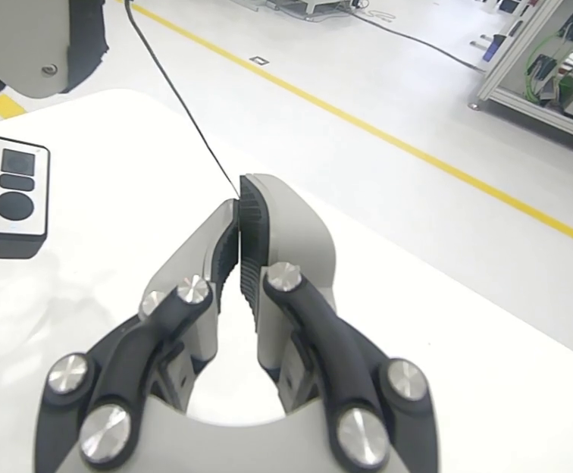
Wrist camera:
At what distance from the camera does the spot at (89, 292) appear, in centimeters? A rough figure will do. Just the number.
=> 27
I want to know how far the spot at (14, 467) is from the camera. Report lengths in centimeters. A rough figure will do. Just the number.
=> 19
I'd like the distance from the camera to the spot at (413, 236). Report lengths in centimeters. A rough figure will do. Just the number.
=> 158
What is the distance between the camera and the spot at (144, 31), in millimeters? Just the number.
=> 2154
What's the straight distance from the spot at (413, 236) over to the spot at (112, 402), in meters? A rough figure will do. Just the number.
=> 1.62
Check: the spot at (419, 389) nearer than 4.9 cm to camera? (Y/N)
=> N
